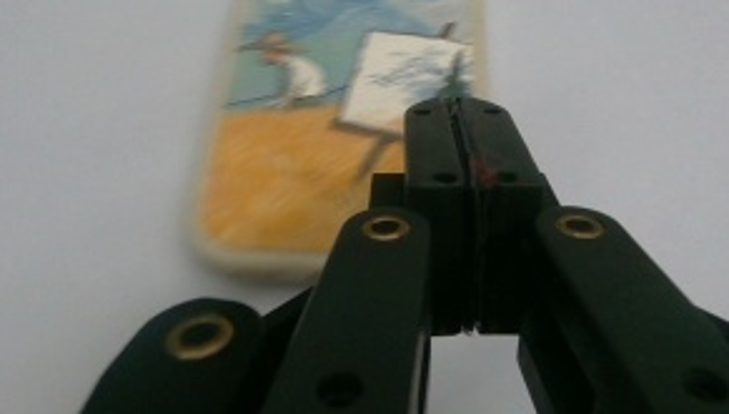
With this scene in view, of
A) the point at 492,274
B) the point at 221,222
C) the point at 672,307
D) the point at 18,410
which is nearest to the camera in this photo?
the point at 672,307

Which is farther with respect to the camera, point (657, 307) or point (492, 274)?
point (492, 274)

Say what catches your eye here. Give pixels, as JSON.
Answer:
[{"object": "case", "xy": [321, 104]}]

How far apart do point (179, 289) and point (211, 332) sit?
0.104 m

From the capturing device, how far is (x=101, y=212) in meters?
0.171

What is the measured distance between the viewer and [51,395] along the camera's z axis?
0.445ft

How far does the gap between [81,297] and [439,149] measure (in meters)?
0.108

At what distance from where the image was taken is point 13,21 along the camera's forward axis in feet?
0.674

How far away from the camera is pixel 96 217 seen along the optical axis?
0.555 feet

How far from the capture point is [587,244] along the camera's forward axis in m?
0.074

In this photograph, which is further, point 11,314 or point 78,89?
point 78,89

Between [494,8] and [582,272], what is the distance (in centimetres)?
20.1

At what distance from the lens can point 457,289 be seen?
3.58 inches

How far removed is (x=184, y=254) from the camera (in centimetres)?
17.3

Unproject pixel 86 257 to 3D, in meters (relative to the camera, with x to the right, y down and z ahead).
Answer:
(-0.077, 0.014, 0.160)

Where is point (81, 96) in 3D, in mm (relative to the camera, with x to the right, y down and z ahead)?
(-97, -39, 196)

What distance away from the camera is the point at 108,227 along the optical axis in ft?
0.553

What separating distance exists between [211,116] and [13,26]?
74 mm
